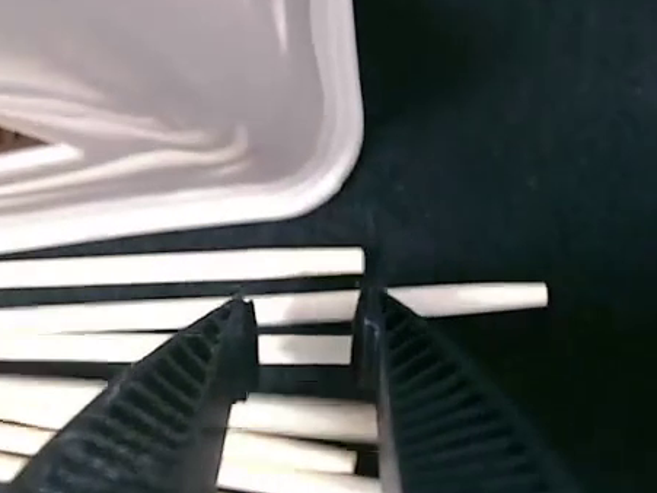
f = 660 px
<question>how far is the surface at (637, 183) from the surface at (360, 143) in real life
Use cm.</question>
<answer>about 5 centimetres</answer>
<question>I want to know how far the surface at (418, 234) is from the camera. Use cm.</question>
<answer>about 13 centimetres</answer>
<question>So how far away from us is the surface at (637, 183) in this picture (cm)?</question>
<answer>about 12 centimetres</answer>
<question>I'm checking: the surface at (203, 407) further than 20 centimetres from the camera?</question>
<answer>no</answer>
